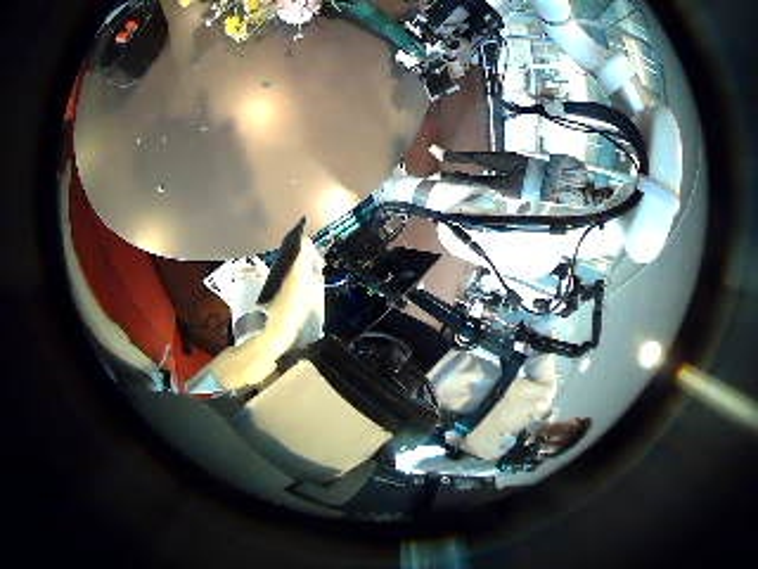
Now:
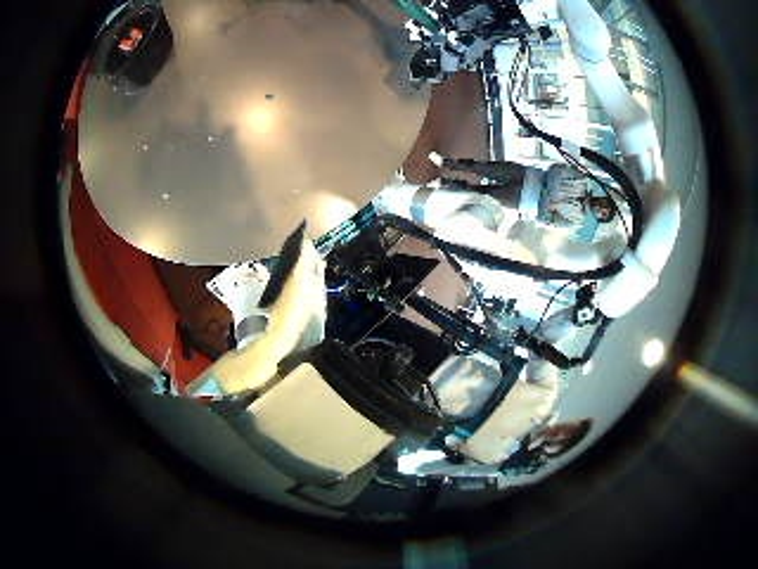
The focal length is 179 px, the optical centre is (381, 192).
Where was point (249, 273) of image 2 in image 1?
[247, 269]
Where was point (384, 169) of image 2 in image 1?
[385, 162]
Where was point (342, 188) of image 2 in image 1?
[342, 180]
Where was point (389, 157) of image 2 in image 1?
[389, 150]
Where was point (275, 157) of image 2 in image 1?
[274, 149]
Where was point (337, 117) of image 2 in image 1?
[337, 108]
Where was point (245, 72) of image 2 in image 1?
[242, 63]
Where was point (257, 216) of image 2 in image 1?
[255, 210]
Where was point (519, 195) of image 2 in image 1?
[522, 185]
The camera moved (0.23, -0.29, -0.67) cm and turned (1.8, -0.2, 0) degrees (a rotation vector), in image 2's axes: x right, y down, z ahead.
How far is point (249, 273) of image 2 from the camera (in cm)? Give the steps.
Match in image 1: (247, 269)
Lens distortion: too large to triangulate
Depth by eye ≈ 30.0 cm
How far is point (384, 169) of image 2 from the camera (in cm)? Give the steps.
Match in image 1: (385, 162)
Lens distortion: small
With the camera's turn undone = (385, 162) rotated by (-1.8, 0.2, 0) degrees = (386, 168)
Shift in x = 386 − 384 = 2 px, too small to triangulate
Depth by eye ≈ 41.1 cm
